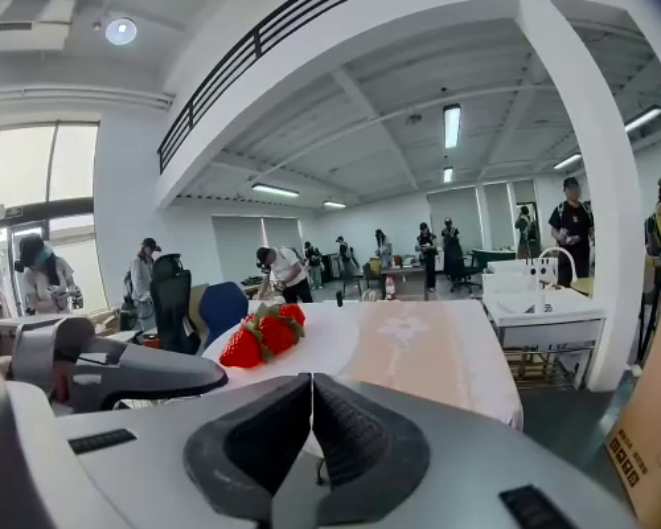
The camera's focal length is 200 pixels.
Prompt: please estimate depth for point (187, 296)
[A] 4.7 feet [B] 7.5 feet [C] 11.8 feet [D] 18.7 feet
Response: A

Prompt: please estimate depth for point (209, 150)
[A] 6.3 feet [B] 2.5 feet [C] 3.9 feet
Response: A

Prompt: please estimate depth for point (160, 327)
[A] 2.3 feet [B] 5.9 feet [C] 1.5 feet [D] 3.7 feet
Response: D

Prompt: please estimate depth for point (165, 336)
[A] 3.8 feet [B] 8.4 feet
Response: A

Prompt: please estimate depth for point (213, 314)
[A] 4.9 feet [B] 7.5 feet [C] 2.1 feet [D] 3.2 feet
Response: A

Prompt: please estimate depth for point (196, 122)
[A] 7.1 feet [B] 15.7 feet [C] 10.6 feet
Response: A

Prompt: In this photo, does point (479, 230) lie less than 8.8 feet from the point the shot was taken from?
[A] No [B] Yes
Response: A

